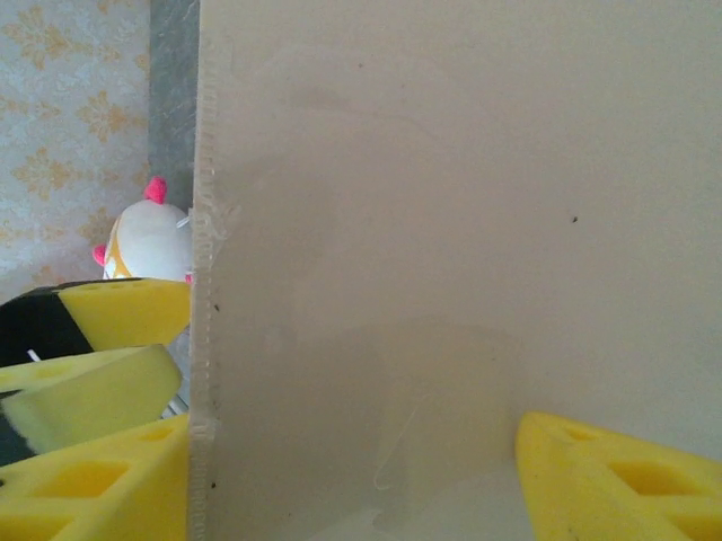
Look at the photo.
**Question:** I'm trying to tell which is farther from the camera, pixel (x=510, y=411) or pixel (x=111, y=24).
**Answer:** Pixel (x=111, y=24)

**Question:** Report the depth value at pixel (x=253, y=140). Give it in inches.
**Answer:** 3.4 inches

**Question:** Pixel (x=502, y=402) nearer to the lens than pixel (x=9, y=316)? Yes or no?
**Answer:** Yes

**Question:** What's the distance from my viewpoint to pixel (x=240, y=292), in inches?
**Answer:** 3.4 inches

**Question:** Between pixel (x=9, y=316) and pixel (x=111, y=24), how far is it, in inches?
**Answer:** 17.4 inches

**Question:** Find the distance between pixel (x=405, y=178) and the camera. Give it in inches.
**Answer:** 3.6 inches

